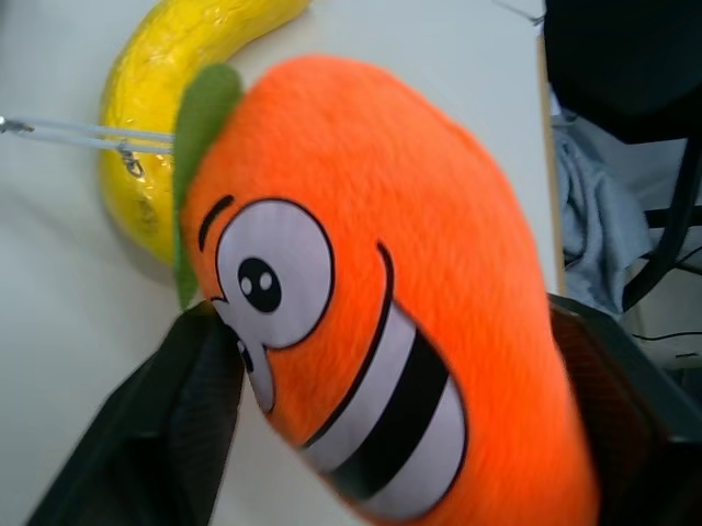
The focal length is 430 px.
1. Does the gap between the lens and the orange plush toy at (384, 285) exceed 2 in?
yes
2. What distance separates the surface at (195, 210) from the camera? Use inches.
2.9
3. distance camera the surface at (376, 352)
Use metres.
0.061
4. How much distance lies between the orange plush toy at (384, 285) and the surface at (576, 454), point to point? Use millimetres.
38
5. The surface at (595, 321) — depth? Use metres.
0.074
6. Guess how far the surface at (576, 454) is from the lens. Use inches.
2.5
